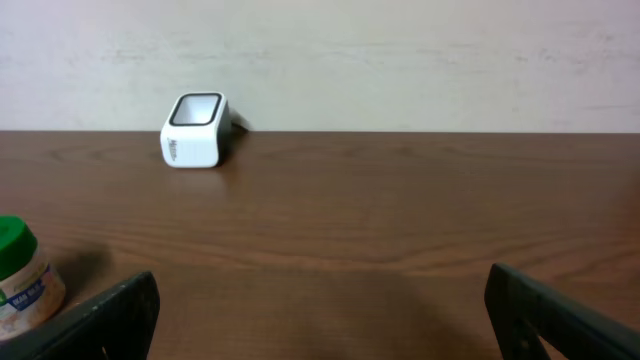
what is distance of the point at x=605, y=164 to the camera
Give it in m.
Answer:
approximately 0.473m
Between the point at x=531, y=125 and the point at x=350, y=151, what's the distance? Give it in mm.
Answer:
approximately 324mm
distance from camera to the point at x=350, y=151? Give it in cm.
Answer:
approximately 53.5cm
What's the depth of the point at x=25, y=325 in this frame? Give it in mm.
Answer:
approximately 261mm
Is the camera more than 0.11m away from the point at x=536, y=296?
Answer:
nope
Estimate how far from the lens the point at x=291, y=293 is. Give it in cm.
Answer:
approximately 29.6cm
